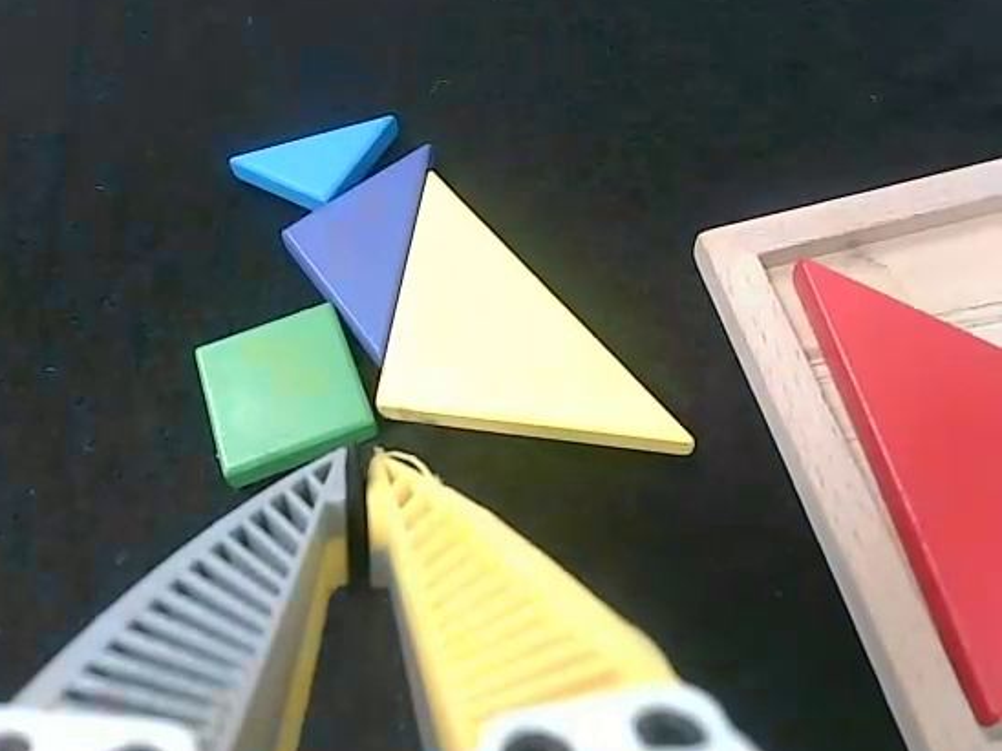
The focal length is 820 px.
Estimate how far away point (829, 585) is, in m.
0.154
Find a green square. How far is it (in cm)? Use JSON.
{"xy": [286, 415], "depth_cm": 17.9}
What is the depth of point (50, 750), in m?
0.069
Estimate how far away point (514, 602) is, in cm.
9.7
